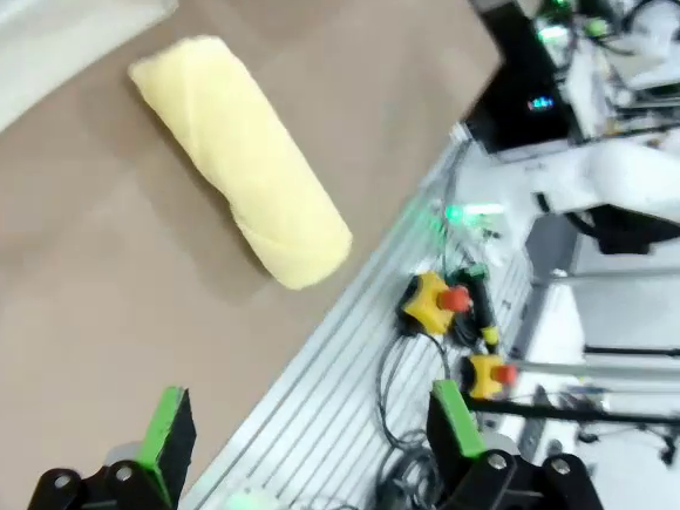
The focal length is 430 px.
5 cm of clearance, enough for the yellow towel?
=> No.
